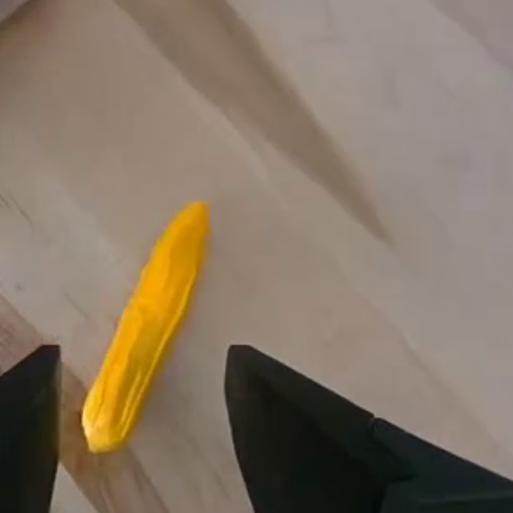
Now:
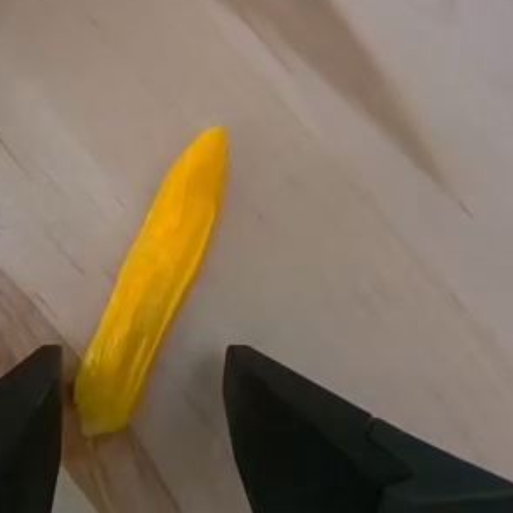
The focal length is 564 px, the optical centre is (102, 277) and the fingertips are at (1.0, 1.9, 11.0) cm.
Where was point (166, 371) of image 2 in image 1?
[158, 398]
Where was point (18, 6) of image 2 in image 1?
[38, 104]
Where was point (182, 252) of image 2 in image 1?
[170, 301]
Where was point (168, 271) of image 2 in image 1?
[159, 317]
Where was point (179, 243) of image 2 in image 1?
[167, 295]
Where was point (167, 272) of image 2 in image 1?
[157, 318]
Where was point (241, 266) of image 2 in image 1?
[221, 314]
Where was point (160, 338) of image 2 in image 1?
[152, 372]
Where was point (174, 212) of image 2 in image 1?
[163, 270]
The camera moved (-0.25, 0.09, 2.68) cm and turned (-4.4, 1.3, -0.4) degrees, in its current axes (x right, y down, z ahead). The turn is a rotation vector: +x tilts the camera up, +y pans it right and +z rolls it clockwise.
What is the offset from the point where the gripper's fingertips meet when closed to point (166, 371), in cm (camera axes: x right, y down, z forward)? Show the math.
In image 1: (158, 398)
Lens distortion: small
With the camera's turn undone = (158, 398) rotated by (4.4, -1.3, 0.4) degrees = (144, 353)
Shift in x = 144 - 166 = -22 px
Pixels from centre = 144 - 102 = 42 px
Depth = (focal length * move right - pixels from centre * move ahead) / shift = (564 * (-0.25) - 42 * 2.68) / (-22) = (-141 - 112.56) / (-22) = -253.56 / (-22) = 11.5 cm
Right of the camera = (x - centre x) * depth / focal length = (166 - 102) * 11.5 / 564 = 1.3 cm
Down from the camera = (y - centre y) * depth / focal length = (371 - 277) * 11.5 / 564 = 1.9 cm
Offset = (right, down, depth) - fingertips = (1.3, 1.9, 11.5) - (1.0, 1.9, 11.0) = (0.3, 0.0, 0.5) cm
Between the fingers? maybe
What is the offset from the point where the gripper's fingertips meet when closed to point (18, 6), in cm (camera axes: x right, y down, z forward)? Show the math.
In image 1: (38, 104)
Lens distortion: small
With the camera's turn undone = (38, 104) rotated by (4.4, -1.3, 0.4) degrees = (24, 54)
Shift in y = 54 - 6 = 48 px
Pixels from centre = 54 - 277 = -223 px
Depth = (focal length * move down - pixels from centre * move ahead) / shift = (564 * 0.09 - (-223) * 2.68) / 48 = (50.76 - (-597.64)) / 48 = 648.4 / 48 = 13.5 cm
Right of the camera = (x - centre x) * depth / focal length = (18 - 102) * 13.5 / 564 = -2.0 cm
Down from the camera = (y - centre y) * depth / focal length = (6 - 277) * 13.5 / 564 = -6.5 cm
Offset = (right, down, depth) - fingertips = (-2.0, -6.5, 13.5) - (1.0, 1.9, 11.0) = (-3.0, -8.4, 2.5) cm
Between the fingers? no
